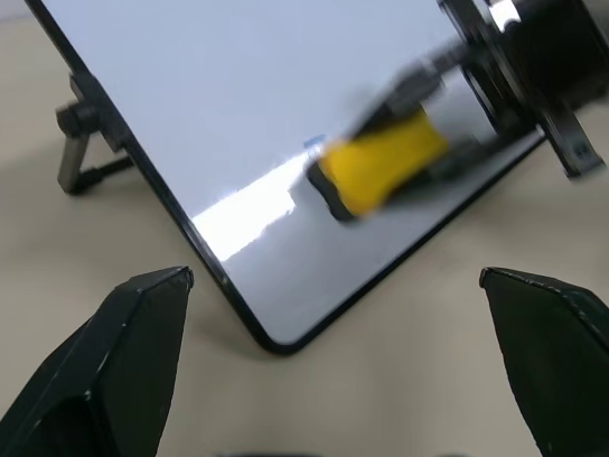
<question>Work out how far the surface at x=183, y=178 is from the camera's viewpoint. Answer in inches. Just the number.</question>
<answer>7.2</answer>
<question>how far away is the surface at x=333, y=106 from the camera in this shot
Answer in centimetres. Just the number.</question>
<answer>22.4</answer>
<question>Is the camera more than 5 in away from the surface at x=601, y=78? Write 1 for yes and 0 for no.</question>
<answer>1</answer>
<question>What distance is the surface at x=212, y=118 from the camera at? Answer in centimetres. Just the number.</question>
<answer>19.5</answer>
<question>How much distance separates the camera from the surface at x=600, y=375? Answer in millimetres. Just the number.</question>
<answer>65</answer>
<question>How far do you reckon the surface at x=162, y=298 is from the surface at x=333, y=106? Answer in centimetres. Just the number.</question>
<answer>16.4</answer>
